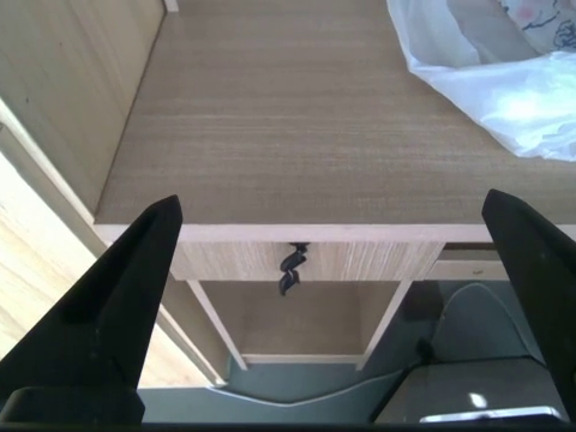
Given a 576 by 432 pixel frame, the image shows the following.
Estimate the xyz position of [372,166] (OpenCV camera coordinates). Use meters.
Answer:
(0.074, -0.043, 0.343)

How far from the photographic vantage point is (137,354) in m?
0.095

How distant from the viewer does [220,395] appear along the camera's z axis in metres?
0.857

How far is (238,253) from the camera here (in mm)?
374

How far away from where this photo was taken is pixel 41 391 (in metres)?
0.065

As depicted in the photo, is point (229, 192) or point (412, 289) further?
point (412, 289)

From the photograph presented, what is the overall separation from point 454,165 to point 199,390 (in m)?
0.762

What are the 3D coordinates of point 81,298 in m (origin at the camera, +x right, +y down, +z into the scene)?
(-0.044, 0.018, 0.084)

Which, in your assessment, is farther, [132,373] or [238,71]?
[238,71]

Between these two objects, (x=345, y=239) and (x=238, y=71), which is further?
(x=238, y=71)

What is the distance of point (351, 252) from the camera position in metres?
0.377

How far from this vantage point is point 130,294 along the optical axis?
0.092 meters

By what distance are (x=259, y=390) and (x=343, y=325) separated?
0.787 feet

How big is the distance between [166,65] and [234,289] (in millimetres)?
436

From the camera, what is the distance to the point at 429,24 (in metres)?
0.434

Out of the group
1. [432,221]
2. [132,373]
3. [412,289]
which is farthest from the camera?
[412,289]

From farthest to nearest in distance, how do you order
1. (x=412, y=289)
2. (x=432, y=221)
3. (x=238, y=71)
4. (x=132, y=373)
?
(x=412, y=289)
(x=238, y=71)
(x=432, y=221)
(x=132, y=373)

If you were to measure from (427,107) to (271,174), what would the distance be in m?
0.174

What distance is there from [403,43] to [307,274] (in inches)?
9.78

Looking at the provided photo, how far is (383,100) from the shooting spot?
39.1 cm

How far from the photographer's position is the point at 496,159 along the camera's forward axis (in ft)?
1.143

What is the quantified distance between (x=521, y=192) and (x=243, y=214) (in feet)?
0.771

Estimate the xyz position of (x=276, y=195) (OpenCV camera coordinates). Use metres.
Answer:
(-0.009, -0.017, 0.326)
